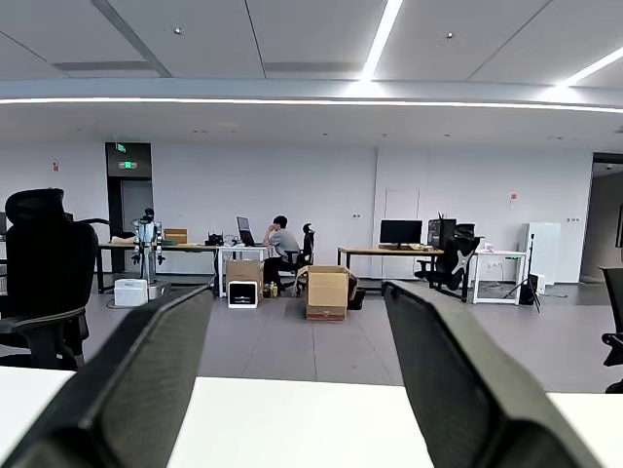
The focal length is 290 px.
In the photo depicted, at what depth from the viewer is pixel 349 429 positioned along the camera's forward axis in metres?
0.38

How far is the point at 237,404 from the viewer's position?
42.0 cm

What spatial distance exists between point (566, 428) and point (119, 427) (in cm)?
7.8

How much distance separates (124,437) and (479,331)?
0.250 feet

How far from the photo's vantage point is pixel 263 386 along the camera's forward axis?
460 mm

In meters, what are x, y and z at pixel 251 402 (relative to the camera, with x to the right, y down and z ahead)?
(-0.080, 0.206, 0.423)

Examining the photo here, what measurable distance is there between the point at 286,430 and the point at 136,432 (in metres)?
0.36

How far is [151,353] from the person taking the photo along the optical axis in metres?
0.07

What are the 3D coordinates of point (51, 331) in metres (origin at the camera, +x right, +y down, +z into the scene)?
(-0.827, 0.235, 0.947)

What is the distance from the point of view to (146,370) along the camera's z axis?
0.06 meters

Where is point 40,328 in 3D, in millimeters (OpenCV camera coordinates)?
(-853, 224, 936)

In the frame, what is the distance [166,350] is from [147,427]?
0.02m

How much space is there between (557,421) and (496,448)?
11 millimetres

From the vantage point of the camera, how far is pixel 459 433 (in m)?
0.06

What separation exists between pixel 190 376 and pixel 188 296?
2.2 cm

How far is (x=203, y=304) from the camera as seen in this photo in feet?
0.30

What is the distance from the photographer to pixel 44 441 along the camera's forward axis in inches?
1.84

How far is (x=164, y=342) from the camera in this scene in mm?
69
